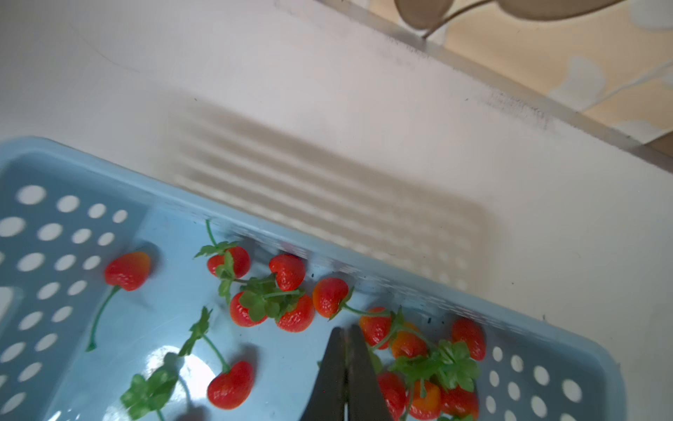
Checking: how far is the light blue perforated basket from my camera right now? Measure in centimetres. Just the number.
12.9
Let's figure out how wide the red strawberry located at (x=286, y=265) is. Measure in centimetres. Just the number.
2.0
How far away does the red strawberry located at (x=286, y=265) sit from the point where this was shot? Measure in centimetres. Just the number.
16.3
